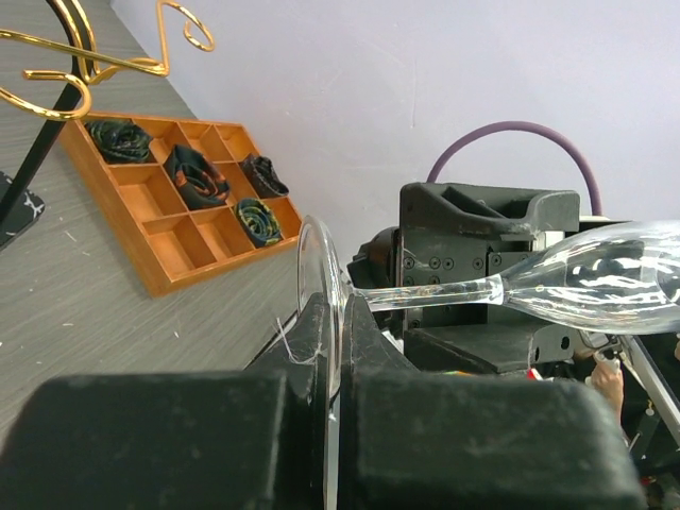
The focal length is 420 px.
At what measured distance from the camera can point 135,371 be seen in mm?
466

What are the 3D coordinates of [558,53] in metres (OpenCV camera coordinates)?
(0.338, -0.315, 0.638)

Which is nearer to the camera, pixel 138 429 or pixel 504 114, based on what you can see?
pixel 138 429

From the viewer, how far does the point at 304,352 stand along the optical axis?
0.092 m

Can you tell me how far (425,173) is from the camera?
77.0 cm

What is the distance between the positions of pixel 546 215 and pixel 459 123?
0.565 m

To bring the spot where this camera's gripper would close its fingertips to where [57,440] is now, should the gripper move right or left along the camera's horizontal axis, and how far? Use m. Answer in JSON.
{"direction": "left", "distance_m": 0.019}

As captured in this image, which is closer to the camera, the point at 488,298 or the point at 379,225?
the point at 488,298

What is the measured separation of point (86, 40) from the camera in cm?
27.8

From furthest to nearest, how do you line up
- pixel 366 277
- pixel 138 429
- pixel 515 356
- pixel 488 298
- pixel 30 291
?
1. pixel 30 291
2. pixel 366 277
3. pixel 488 298
4. pixel 515 356
5. pixel 138 429

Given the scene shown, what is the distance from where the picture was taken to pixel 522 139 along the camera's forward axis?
0.701 meters

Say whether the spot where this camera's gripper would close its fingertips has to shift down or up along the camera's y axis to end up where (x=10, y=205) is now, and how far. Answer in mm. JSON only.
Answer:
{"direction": "up", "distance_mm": 64}

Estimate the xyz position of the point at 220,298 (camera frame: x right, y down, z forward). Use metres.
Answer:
(-0.178, 0.061, 0.616)

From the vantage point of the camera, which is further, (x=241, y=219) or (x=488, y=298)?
(x=241, y=219)

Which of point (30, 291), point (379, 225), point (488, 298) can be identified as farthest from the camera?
point (379, 225)

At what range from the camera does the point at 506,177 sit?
0.731 metres

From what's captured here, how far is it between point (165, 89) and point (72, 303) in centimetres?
48.9

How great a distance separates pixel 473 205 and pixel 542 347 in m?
0.086

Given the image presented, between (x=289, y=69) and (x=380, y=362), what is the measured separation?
2.579 ft

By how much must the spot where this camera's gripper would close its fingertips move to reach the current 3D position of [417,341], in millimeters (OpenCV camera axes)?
(37, 22, 42)

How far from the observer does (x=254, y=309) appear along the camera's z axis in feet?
2.151

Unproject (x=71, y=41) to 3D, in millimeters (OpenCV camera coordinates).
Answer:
(-181, -144, 277)

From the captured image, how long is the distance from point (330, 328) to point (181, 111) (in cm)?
78.9

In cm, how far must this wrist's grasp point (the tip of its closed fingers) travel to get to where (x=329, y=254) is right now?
1.8

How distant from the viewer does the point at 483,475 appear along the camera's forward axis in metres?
0.030

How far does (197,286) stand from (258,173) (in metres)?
0.242

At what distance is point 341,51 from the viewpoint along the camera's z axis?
2.403 ft
